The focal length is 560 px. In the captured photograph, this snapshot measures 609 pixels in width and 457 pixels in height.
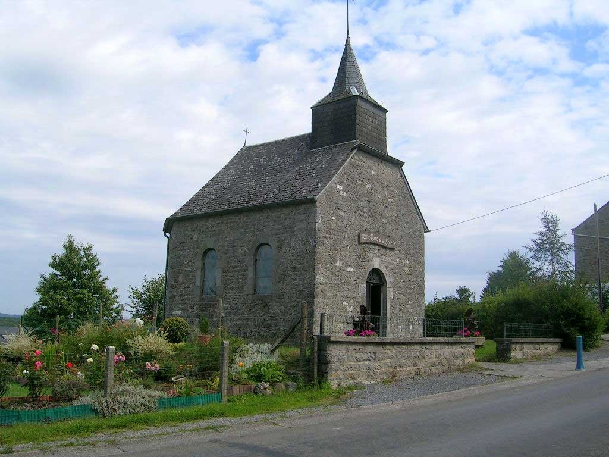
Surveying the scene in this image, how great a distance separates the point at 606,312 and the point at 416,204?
13.3 meters

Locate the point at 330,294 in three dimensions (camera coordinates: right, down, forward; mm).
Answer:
(836, 2142, 17984)

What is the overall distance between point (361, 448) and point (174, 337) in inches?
427

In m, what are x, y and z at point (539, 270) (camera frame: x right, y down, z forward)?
(22.65, 4.05, 53.75)

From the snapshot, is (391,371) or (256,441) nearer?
(256,441)

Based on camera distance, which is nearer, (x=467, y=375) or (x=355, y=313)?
(x=467, y=375)

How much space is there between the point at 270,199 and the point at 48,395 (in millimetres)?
11005

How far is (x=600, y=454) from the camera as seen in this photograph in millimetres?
6715

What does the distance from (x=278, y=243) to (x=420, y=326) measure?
6.62 meters

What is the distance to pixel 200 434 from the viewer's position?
8.48 meters

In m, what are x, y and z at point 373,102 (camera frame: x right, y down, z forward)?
(2.68, -4.90, 21.58)

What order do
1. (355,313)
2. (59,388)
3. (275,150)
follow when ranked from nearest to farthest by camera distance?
1. (59,388)
2. (355,313)
3. (275,150)

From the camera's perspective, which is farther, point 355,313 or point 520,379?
point 355,313

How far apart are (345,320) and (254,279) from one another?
139 inches

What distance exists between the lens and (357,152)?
2017 cm

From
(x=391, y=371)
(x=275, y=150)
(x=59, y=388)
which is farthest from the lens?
(x=275, y=150)

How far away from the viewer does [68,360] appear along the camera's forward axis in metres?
11.9

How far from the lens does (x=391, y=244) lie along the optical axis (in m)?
20.9

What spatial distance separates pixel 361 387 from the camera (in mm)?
12797

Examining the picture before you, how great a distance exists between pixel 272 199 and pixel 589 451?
13.8m

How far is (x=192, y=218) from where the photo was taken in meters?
21.9

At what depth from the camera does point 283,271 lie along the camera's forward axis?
1850cm

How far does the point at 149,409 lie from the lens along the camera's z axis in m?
9.67
